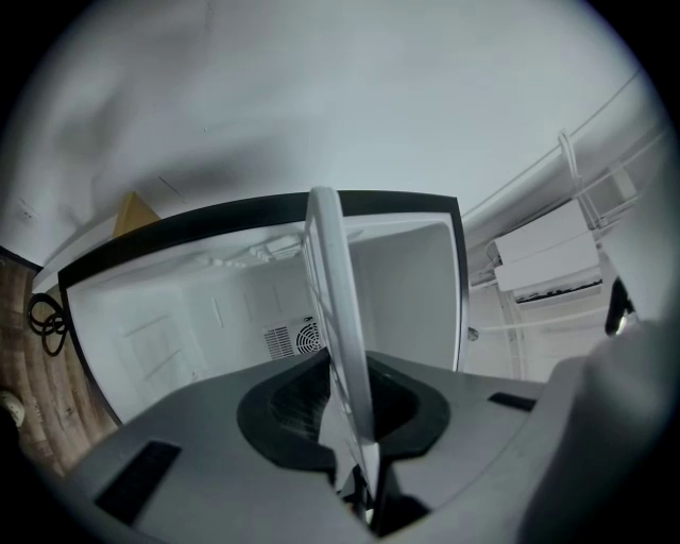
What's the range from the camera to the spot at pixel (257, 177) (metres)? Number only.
0.295
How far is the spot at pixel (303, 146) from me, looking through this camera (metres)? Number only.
0.259
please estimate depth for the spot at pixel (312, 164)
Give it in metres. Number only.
0.309
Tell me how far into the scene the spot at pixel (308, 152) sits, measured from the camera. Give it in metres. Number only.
0.277
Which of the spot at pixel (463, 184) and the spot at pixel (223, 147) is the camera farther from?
spot at pixel (463, 184)
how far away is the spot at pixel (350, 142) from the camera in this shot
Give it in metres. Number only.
0.278
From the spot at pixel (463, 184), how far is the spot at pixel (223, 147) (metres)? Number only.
0.804
